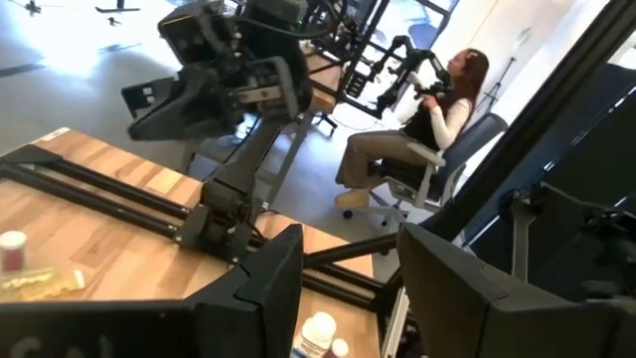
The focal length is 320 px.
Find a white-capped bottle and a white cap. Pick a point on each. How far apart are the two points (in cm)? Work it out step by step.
White-capped bottle: pixel (312, 342), depth ≈ 48.3 cm
White cap: pixel (14, 238), depth ≈ 41.5 cm
Offset in the image plane ≈ 42.1 cm
Depth offset = 48.3 − 41.5 = 6.8 cm
Distance = √(offset in the image plane² + depth offset²) = √(42.1² + 6.8²) = 42.6 cm
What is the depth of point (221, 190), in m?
0.54
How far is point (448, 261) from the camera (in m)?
0.07
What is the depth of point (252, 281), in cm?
6.6
